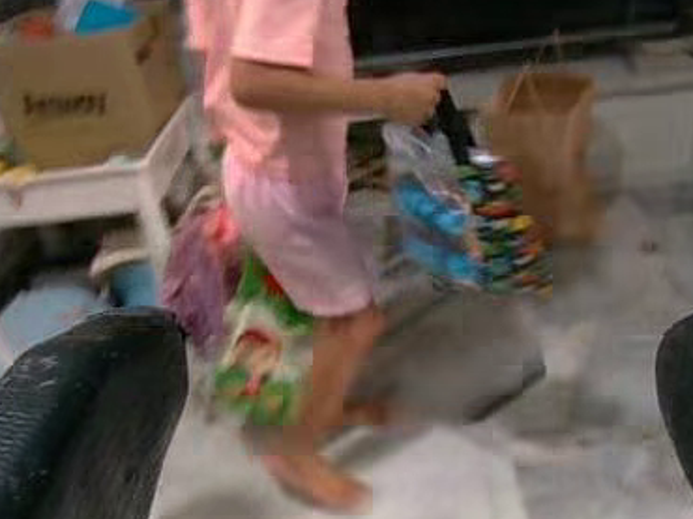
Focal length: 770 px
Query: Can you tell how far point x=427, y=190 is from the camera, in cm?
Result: 90.7
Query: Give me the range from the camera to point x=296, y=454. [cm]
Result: 118.7
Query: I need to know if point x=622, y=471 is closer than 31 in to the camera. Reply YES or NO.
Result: NO
